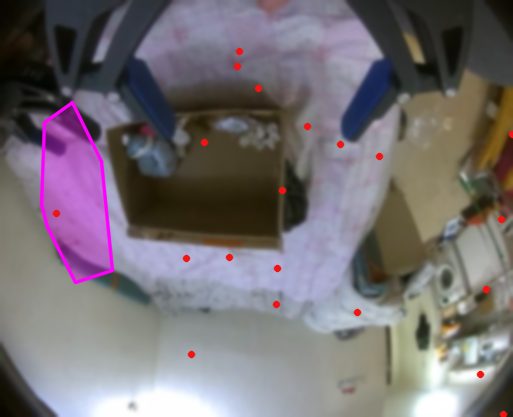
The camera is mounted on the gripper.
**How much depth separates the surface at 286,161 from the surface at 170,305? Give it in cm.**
Along the optical axis, the surface at 170,305 is offset behind the surface at 286,161 by 104.1 cm.

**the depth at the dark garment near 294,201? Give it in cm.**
Along the camera's viewing axis, the dark garment near 294,201 is 40.2 cm out.

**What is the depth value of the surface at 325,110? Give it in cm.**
The distance from the camera to the surface at 325,110 comes out to 26.7 cm.

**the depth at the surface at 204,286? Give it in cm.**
The distance from the camera to the surface at 204,286 is 109.1 cm.

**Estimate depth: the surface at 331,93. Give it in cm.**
The range from the camera to the surface at 331,93 is 25.0 cm.

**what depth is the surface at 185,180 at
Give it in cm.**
The camera is separated from the surface at 185,180 by 37.5 cm.

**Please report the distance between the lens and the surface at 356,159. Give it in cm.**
Seen from the camera, the surface at 356,159 lies at a depth of 33.2 cm.

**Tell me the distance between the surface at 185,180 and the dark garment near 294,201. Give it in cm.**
The direct distance between the surface at 185,180 and the dark garment near 294,201 works out to 22.6 cm.

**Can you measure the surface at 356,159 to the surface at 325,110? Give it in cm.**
Measured in 3D, the distance from the surface at 356,159 to the surface at 325,110 is 12.1 cm.

